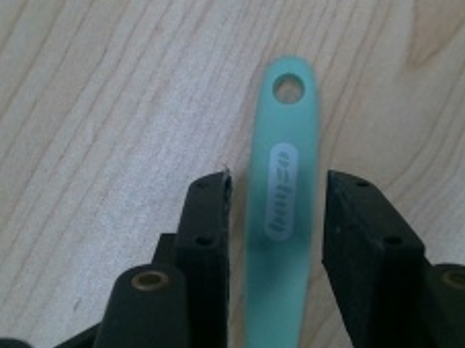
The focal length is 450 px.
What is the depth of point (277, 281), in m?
0.096
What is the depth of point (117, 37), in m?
0.119
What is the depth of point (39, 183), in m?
0.122
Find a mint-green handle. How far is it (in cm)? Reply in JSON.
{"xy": [283, 160], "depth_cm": 9.5}
